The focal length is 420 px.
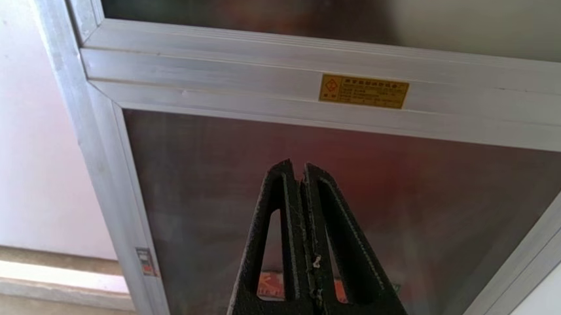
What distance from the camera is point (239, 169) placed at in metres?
0.543

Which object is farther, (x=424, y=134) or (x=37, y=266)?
(x=37, y=266)

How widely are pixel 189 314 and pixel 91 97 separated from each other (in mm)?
510

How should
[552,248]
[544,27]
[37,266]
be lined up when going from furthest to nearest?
[37,266] → [552,248] → [544,27]

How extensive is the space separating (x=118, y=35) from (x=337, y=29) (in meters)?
0.221

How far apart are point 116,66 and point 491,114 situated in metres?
0.401

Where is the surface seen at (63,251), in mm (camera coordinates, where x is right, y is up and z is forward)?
(-581, -252, 1091)

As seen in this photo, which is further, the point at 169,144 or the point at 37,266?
the point at 37,266

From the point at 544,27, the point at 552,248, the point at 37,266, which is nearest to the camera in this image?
the point at 544,27

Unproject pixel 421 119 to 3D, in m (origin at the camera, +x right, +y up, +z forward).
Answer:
(0.150, 0.041, 0.464)

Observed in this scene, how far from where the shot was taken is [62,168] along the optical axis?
88.1 centimetres

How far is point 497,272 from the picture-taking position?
2.080 ft

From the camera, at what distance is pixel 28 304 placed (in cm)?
117.9

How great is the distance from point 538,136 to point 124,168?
497 millimetres

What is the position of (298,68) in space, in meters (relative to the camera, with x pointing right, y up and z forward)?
(0.018, 0.091, 0.441)

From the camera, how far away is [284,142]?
1.670 ft

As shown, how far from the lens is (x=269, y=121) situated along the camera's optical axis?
485 millimetres

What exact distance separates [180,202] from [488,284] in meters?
0.487

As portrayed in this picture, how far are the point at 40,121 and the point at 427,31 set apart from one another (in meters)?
0.714

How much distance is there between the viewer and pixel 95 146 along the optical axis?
1.767 ft

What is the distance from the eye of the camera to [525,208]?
544 millimetres

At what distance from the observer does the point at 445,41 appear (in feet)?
1.364

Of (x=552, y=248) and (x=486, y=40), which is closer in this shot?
(x=486, y=40)
